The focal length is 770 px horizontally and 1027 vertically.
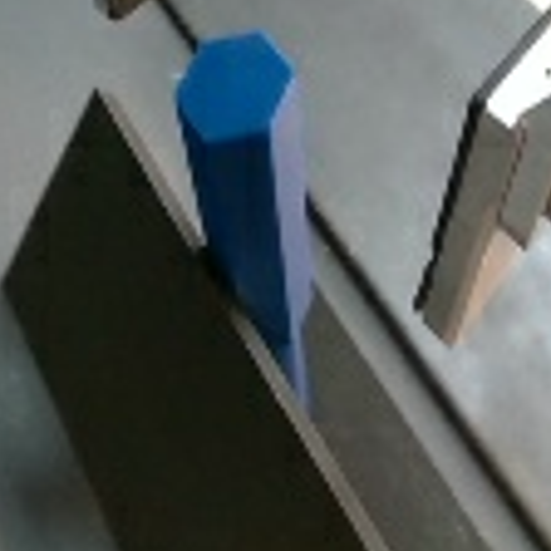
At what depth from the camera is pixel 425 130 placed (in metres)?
0.447

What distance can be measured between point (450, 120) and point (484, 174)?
0.353 metres

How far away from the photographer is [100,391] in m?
0.176

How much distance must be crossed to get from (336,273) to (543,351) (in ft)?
0.344

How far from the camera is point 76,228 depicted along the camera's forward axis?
18.4 centimetres

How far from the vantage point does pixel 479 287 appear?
0.391 feet

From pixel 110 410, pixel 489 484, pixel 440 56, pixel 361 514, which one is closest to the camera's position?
pixel 361 514

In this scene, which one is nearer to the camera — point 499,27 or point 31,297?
point 31,297

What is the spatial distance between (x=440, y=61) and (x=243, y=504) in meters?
0.361

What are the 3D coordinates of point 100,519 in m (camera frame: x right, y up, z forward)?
(-0.039, -0.041, 0.171)

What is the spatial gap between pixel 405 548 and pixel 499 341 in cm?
19.7

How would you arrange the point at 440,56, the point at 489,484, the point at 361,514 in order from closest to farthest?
1. the point at 361,514
2. the point at 489,484
3. the point at 440,56

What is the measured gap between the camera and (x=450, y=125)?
1.473ft

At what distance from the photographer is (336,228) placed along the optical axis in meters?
0.416

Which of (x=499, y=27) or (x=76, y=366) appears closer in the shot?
(x=76, y=366)

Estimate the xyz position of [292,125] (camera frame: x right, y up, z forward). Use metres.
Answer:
(0.003, 0.021, 0.147)

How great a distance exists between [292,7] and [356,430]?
31.7 centimetres

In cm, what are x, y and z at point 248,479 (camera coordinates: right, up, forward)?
(-0.5, -3.0, 15.1)

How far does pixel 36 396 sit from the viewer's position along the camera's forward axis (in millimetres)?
182

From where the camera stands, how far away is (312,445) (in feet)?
0.479

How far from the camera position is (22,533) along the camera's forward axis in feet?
0.501

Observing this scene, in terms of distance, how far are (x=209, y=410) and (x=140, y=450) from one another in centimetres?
2.0

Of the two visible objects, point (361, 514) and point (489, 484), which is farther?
point (489, 484)
